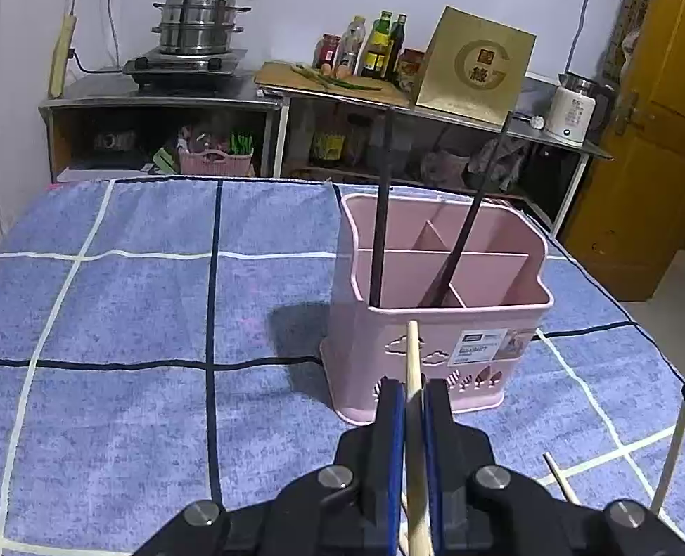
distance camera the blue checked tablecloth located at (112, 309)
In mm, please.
361 millimetres

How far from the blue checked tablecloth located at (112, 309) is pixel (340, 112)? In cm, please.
127.3 centimetres

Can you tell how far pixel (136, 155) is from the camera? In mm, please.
1217 millimetres

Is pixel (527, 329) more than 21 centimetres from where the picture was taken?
Yes

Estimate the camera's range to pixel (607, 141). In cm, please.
129.6 centimetres

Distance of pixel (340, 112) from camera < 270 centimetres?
Yes

